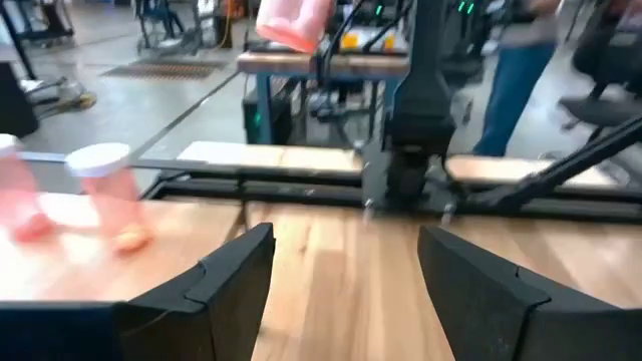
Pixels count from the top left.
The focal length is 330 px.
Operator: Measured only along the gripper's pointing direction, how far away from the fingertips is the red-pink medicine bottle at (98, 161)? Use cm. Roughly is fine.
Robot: 7 centimetres
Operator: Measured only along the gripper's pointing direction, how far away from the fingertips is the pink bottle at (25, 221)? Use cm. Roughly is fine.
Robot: 8 centimetres
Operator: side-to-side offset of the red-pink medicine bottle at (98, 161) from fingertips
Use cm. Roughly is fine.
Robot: 13 centimetres to the left
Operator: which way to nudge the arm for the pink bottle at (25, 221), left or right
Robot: left
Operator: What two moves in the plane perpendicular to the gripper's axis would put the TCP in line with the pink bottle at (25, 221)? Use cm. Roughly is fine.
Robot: 19 centimetres to the left / 3 centimetres down
